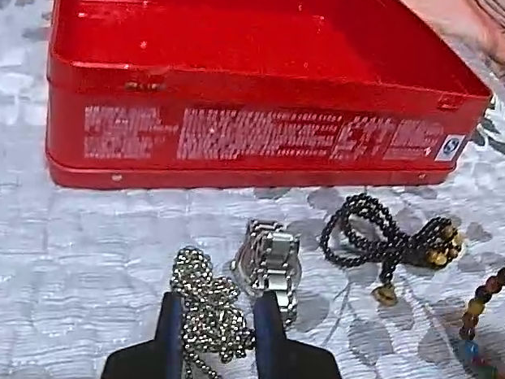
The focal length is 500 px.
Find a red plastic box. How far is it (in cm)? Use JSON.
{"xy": [306, 92], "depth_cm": 22.6}
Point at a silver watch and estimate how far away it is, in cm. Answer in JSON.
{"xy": [265, 264], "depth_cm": 20.8}
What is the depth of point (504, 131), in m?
0.379
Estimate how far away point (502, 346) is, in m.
0.213
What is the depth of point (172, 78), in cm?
20.6
